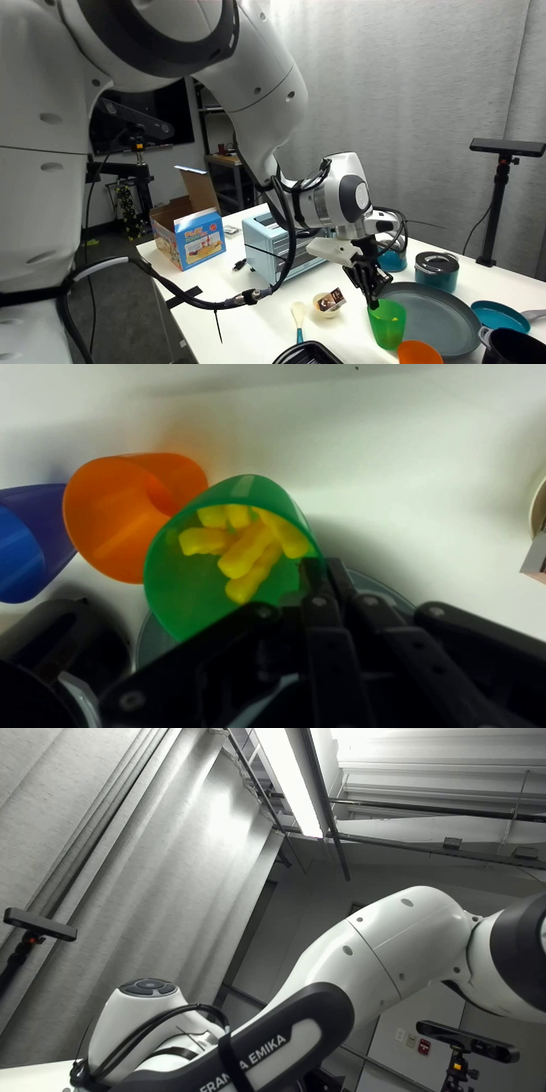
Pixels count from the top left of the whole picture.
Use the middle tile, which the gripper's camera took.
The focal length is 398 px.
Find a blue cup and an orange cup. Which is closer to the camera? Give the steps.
Blue cup: at (0, 544), depth ~ 31.0 cm
Orange cup: at (114, 511), depth ~ 27.1 cm
Depths: 27.1 < 31.0
Closer: orange cup
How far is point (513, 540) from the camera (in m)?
0.266
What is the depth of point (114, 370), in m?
0.280
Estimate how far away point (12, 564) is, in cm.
31.0
